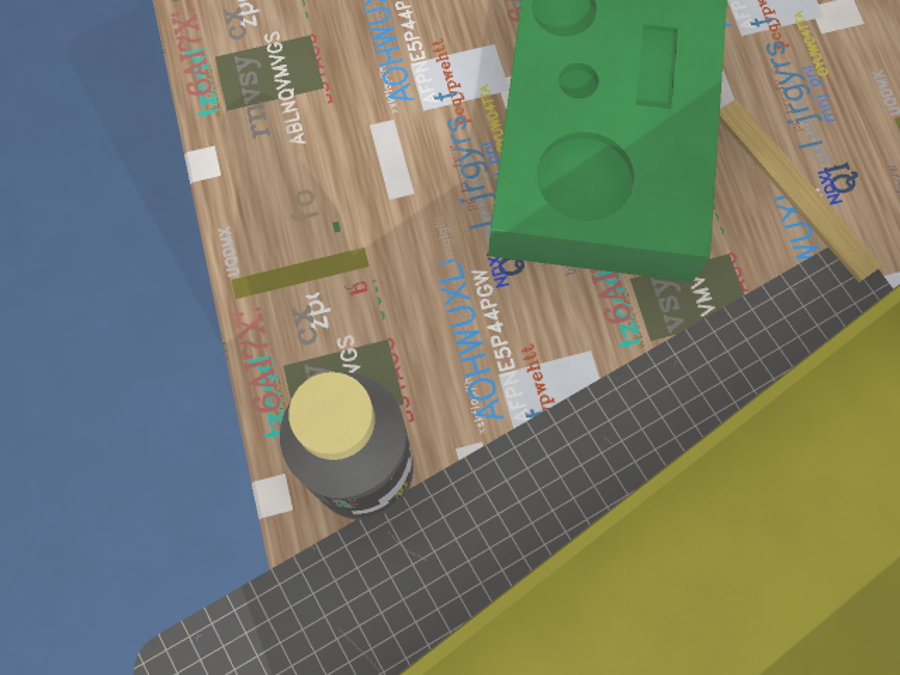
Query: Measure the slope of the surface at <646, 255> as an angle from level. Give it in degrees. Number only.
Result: 88
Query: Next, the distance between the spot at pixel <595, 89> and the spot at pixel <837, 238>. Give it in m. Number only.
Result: 0.146
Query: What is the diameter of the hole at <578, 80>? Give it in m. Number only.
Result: 0.020
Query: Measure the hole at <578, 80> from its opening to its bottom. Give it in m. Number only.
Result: 0.006
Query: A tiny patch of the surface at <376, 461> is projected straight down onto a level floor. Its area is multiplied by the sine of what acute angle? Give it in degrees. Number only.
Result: 25
